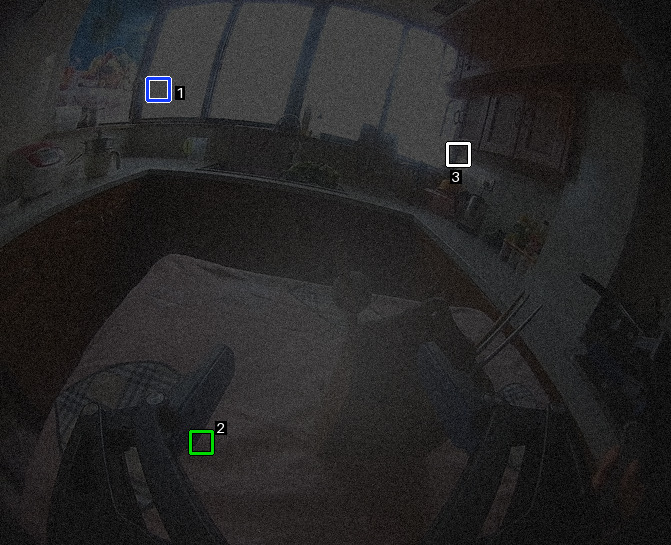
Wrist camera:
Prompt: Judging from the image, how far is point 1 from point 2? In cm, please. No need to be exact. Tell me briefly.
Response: Best guess: 237 cm.

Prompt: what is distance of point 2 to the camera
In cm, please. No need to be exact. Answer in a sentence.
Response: I'd estimate 21 cm.

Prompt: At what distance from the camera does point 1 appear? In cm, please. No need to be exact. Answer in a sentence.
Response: That's 137 cm.

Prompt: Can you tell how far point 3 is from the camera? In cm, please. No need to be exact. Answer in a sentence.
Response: It's 171 cm away.

